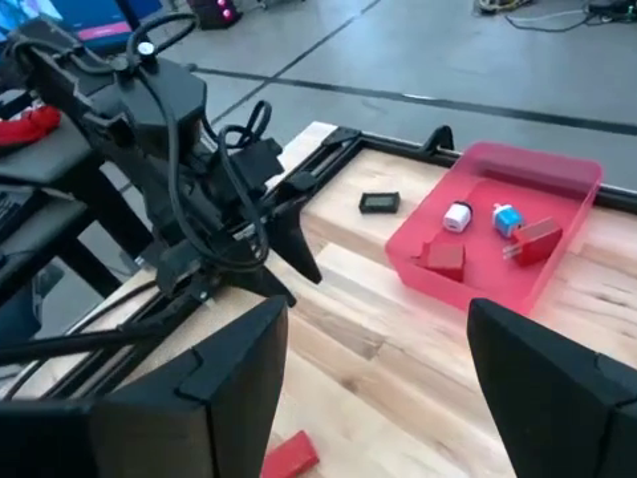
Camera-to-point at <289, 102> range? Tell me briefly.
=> Approximately 10.9 feet.
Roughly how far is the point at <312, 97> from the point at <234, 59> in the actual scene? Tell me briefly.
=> About 5.1 feet.
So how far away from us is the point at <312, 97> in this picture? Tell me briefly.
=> Around 10.8 feet.
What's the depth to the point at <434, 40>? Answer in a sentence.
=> The depth is 11.1 feet.
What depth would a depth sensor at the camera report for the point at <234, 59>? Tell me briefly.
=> About 14.4 feet from the camera.
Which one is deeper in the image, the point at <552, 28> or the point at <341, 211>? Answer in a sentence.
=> The point at <552, 28>, it's more distant.
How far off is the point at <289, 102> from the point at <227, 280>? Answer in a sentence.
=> I get 10.2 feet.
